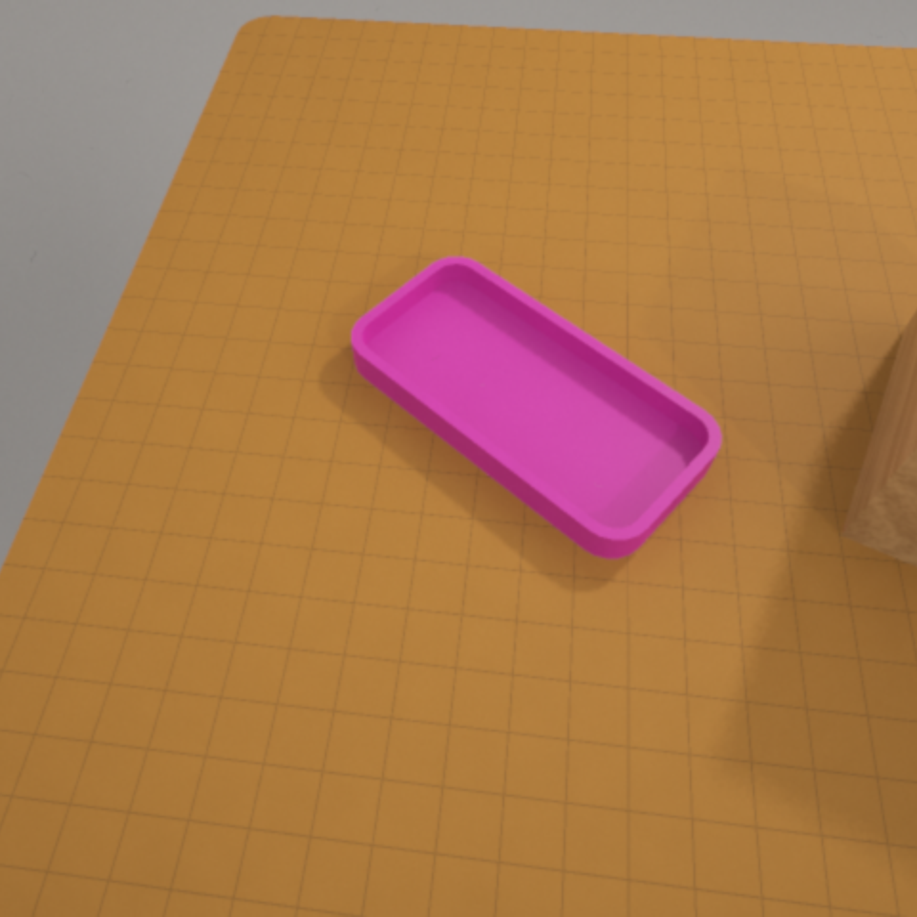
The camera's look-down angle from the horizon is 57 degrees.
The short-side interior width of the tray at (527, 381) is 4.7 cm.
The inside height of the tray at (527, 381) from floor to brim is 0.8 cm.
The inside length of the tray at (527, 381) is 10.4 cm.
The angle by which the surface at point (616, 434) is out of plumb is 90 degrees.
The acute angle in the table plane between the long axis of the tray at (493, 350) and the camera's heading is 48 degrees.
